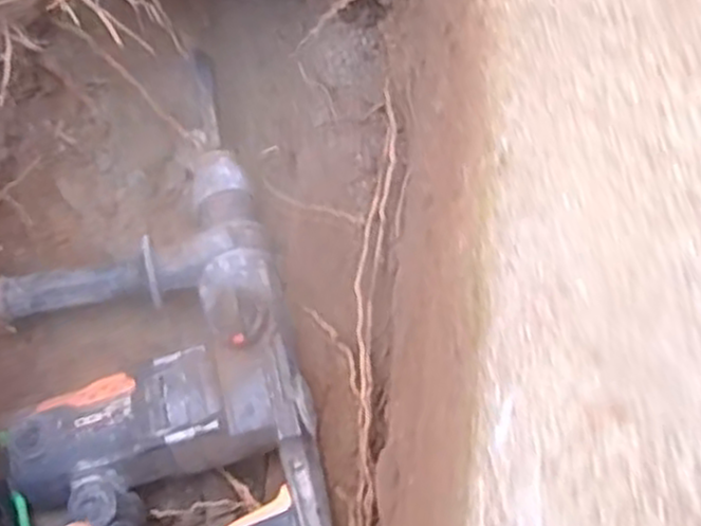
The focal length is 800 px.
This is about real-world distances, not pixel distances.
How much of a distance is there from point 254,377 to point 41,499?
18.3 centimetres

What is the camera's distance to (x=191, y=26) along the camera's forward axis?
870mm

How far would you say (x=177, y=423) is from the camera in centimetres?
58.4

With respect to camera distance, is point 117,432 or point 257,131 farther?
point 257,131

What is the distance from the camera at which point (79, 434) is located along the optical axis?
597 mm

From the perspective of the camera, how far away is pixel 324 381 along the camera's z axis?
63.8 cm

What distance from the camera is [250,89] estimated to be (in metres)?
0.840

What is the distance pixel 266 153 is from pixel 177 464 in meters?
0.305

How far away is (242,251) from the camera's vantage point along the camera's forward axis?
0.658m

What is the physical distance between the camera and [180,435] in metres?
0.583

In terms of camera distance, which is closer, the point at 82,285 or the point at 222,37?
the point at 82,285

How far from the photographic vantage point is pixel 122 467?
598 millimetres

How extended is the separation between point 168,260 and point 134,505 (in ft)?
0.649

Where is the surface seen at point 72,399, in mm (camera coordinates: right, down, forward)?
(-219, 107, 621)

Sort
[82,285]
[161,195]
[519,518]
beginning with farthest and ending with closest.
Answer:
[161,195] > [82,285] > [519,518]

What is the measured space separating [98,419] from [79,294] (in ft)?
0.371

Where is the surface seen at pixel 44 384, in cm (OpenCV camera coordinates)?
(-26.5, 10.6, 68.6)

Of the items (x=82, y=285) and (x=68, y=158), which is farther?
(x=68, y=158)

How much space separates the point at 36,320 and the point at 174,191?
0.176 m

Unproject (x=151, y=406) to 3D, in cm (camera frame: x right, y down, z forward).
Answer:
(-15.0, 10.8, 59.7)

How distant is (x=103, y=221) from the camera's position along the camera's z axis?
74.4 centimetres

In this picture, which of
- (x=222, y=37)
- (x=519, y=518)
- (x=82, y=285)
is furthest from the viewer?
(x=222, y=37)

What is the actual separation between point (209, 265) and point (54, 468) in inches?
7.82
